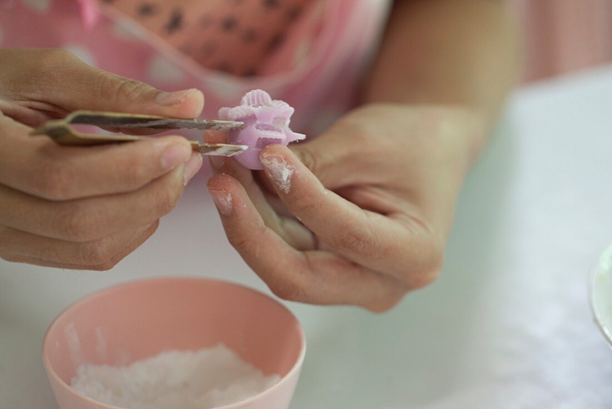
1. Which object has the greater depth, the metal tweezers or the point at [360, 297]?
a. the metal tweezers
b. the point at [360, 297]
b
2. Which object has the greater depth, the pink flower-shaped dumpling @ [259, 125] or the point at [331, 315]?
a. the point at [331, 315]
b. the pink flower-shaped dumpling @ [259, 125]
a
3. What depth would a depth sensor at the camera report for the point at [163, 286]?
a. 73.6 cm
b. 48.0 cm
b
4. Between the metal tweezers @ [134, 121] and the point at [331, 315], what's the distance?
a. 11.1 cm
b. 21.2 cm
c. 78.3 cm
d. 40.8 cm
b
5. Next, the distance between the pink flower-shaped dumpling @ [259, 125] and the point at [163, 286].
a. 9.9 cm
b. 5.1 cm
a
